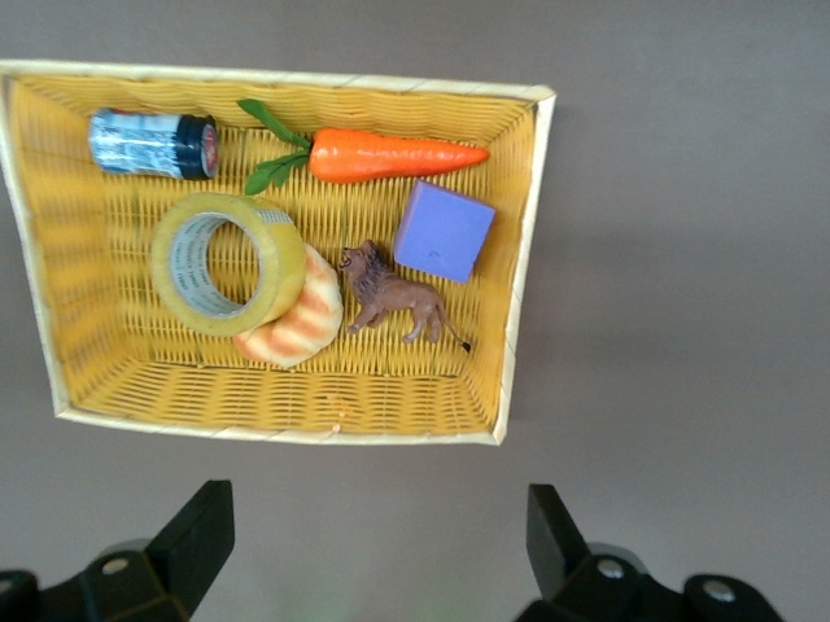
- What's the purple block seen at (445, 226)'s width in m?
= 0.062
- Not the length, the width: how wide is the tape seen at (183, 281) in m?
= 0.117
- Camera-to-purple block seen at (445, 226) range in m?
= 0.381
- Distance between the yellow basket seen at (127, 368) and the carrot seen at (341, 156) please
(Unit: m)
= 0.284
